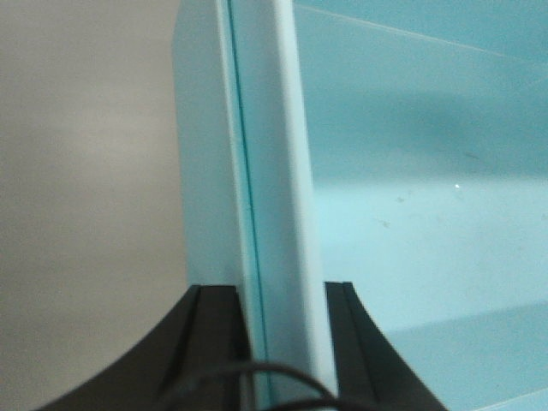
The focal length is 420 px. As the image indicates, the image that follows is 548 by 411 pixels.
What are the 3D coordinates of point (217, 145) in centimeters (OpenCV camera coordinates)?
(-1.4, -1.3, 12.8)

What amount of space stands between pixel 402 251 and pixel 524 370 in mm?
96

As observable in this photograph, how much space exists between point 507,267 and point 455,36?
13.7 cm

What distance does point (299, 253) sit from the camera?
8.2cm

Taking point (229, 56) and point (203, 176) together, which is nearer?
point (229, 56)

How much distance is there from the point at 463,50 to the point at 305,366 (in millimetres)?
246

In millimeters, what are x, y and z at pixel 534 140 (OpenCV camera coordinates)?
(175, -30, 276)

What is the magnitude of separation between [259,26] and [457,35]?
196 mm

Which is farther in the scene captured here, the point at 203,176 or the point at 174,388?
the point at 203,176

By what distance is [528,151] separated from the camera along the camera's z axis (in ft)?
0.890

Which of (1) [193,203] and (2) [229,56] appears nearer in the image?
(2) [229,56]

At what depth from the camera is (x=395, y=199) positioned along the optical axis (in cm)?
22.7

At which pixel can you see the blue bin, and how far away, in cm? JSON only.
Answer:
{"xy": [410, 215], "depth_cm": 22.6}

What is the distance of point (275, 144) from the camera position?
0.092 m

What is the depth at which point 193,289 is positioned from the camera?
103 mm

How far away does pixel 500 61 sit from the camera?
0.273 m

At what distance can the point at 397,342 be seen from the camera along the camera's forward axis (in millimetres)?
219

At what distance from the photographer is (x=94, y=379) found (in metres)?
0.067
